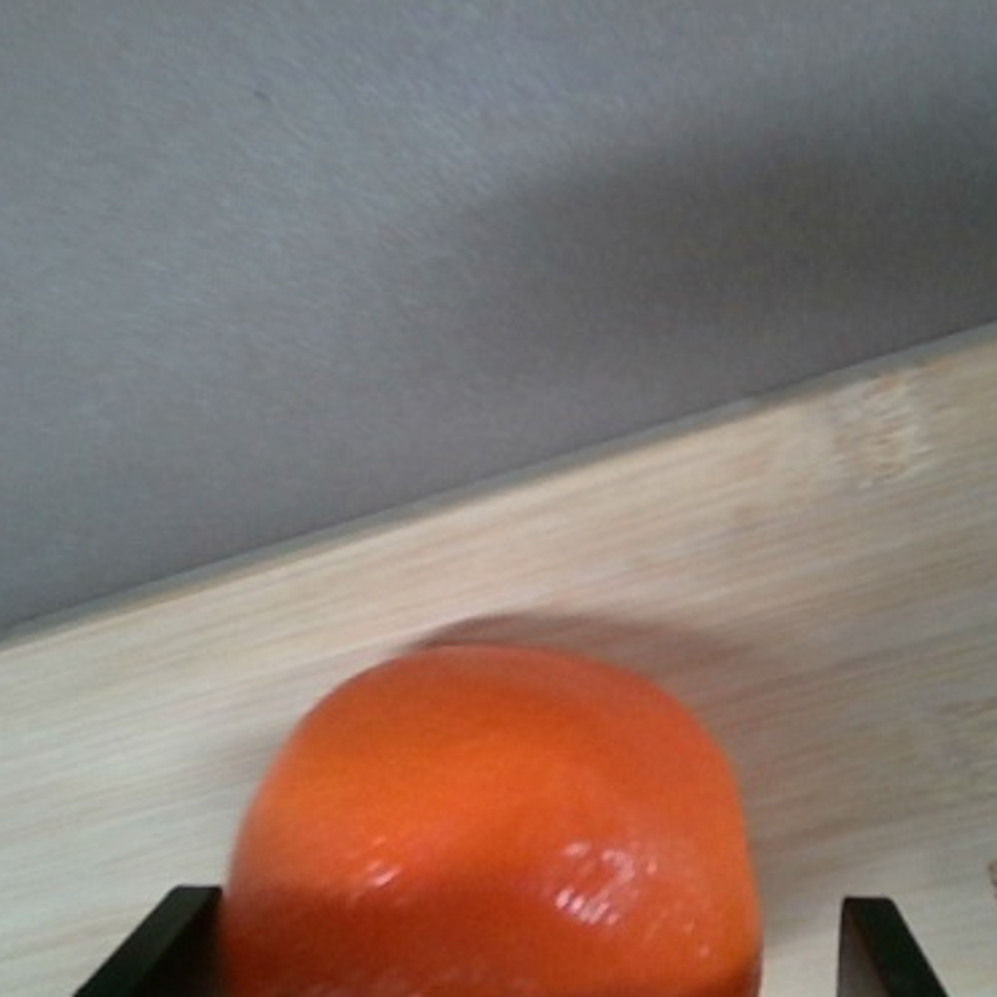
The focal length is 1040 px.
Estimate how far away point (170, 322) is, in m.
0.169
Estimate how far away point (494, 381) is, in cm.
16.8
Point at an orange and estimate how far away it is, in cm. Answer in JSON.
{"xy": [494, 915], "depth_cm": 12.3}
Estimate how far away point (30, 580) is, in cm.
18.6
